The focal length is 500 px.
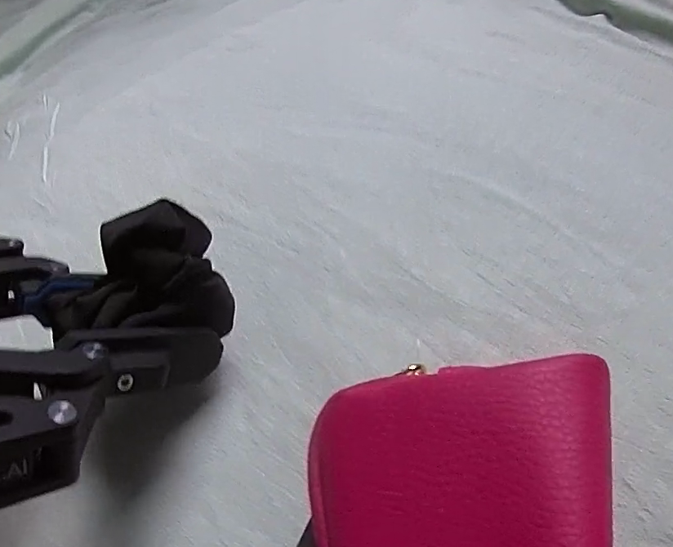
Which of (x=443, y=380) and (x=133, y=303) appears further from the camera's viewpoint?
(x=133, y=303)

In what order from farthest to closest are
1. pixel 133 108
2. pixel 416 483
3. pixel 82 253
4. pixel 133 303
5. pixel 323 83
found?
1. pixel 133 108
2. pixel 323 83
3. pixel 82 253
4. pixel 133 303
5. pixel 416 483

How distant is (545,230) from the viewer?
0.561 ft

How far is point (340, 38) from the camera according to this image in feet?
1.027

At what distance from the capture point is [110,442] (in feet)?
0.526

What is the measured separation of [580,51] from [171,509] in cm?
30.5

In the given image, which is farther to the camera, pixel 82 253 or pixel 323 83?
pixel 323 83

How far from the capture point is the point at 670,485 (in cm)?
10.4

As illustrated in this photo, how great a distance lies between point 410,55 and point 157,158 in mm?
151

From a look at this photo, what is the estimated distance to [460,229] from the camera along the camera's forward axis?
180 mm

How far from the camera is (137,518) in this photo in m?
0.140

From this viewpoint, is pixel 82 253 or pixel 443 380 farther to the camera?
pixel 82 253

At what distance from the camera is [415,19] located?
12.35 inches

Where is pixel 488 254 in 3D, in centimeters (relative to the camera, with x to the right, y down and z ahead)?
(5.2, -0.8, 16.9)

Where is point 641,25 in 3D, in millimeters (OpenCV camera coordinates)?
(187, -184, 268)

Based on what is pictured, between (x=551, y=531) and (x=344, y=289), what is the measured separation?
0.385 feet

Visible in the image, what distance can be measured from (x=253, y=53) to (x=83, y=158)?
0.430ft

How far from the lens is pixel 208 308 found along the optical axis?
0.154m

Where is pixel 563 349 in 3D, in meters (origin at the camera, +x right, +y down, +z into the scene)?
(0.068, 0.021, 0.140)

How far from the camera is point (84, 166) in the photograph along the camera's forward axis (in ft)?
0.961

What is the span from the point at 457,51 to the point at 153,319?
22.4 cm

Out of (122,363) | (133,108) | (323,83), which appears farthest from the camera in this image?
(133,108)

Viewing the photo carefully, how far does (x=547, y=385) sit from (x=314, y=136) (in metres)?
0.187
